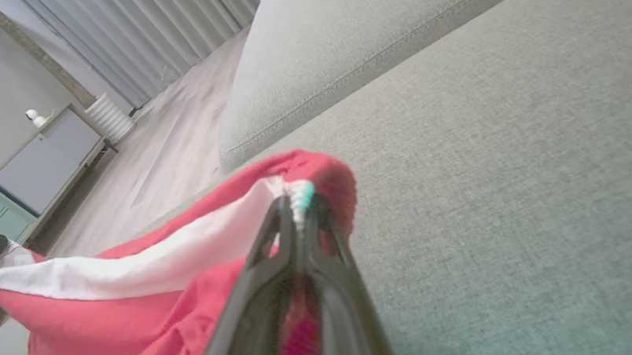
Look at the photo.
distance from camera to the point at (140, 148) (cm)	256
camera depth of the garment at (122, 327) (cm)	17
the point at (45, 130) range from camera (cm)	244
